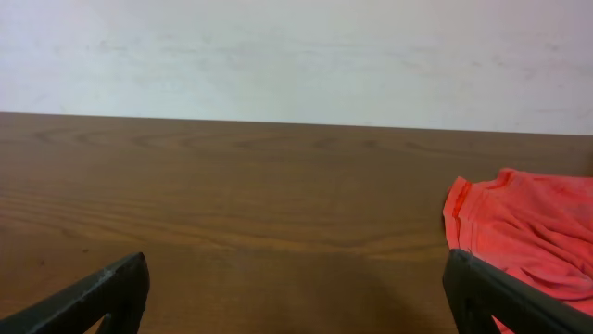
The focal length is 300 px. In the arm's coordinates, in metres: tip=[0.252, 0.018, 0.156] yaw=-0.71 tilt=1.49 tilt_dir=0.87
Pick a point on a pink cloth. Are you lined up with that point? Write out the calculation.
Pink cloth: at (520, 216)
Where the gripper would land if it went straight down: below the picture
Error right in the picture ≈ 0.264 m
Error up in the picture ≈ 0.215 m
Picture right, in the arm's axes = (cos(yaw), sin(yaw)) = (cos(-0.71), sin(-0.71)) = (0.758, -0.652)
Picture up, in the arm's axes = (-sin(yaw), cos(yaw)) = (0.652, 0.758)
Move = error right × picture right + error up × picture up = 0.264 × (0.758, -0.652) + 0.215 × (0.652, 0.758) = (0.340, -0.009) m
Goal = tip + move = (0.252, 0.018) + (0.340, -0.009) = (0.592, 0.009) m
Distance to move = √(0.340² + (-0.009)²) = 0.340 m
Lined up (within 0.02 m)? 0.340 ≥ 0.02, so no
